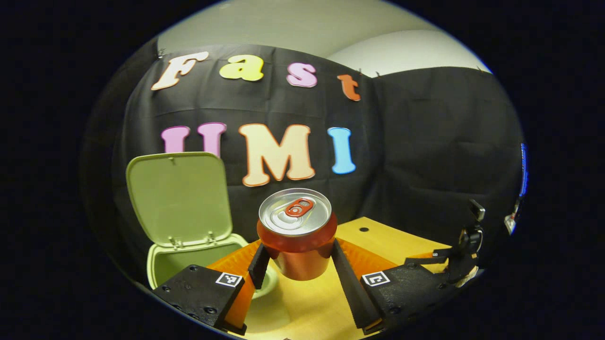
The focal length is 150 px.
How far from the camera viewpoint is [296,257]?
0.312 feet

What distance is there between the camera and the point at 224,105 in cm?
51.0

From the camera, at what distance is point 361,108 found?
2.668 feet

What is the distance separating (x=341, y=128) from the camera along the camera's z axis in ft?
2.498

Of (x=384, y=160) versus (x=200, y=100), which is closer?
(x=200, y=100)

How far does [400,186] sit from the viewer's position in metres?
0.761

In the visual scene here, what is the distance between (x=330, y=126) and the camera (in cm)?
73.9

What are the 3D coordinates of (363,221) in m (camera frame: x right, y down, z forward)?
(0.389, 0.330, 0.847)

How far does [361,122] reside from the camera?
81.6cm

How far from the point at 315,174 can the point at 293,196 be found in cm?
61.8

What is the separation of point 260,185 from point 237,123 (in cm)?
30.7

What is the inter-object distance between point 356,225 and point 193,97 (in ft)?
3.644

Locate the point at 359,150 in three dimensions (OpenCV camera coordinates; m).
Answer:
(0.344, -0.156, 0.825)

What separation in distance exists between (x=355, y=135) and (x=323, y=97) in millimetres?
308

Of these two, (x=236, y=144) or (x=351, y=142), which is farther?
(x=351, y=142)

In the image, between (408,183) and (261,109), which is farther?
(408,183)

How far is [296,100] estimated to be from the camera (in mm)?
649

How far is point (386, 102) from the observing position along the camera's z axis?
755 millimetres

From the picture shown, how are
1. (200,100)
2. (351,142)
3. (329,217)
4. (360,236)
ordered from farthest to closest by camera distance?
(351,142)
(360,236)
(200,100)
(329,217)

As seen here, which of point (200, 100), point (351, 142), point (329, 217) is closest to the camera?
point (329, 217)

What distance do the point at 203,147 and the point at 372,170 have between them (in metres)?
0.902

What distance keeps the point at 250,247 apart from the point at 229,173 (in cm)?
50.9

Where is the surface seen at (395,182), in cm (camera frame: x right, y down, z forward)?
(56.7, 5.1, 78.3)
